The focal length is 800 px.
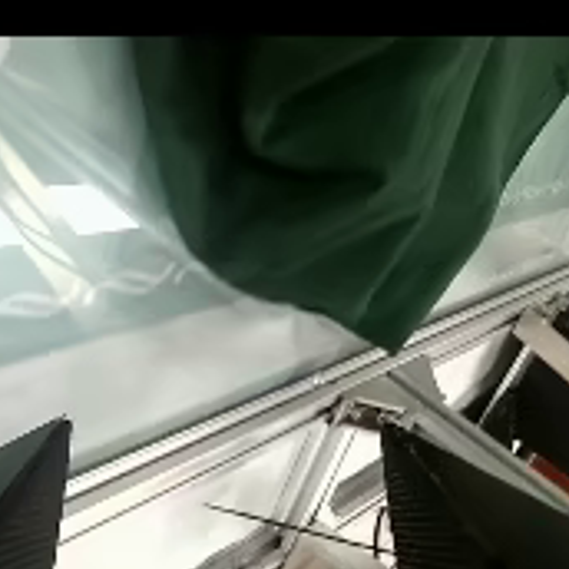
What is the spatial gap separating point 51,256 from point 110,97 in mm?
45

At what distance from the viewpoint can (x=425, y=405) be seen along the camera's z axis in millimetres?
388

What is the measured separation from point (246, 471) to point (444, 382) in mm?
190

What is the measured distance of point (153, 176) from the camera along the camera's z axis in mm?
220

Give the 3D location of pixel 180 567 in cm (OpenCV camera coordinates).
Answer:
(-5.2, 14.1, 38.7)

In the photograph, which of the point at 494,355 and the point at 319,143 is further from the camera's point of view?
the point at 494,355

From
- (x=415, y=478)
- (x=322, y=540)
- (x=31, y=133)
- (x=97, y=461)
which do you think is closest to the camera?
(x=415, y=478)

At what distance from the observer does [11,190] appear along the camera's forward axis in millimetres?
187

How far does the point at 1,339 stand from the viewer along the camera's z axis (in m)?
0.210

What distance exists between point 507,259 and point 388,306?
16.9cm

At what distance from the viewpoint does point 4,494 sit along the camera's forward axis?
87 mm

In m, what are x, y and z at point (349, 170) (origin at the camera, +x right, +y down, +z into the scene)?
(0.019, -0.033, 0.237)

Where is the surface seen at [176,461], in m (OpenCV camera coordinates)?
(-0.043, 0.071, 0.316)

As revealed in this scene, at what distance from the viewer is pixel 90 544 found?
30.5cm

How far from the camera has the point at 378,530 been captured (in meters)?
0.589

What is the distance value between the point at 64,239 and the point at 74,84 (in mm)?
43

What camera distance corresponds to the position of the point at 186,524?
0.362 m

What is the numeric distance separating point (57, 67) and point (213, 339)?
133 mm

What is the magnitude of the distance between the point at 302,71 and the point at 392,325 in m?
0.156

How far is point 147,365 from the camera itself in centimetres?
26.8

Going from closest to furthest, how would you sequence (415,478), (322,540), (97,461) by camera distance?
(415,478), (97,461), (322,540)

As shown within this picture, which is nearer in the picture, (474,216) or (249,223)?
(249,223)
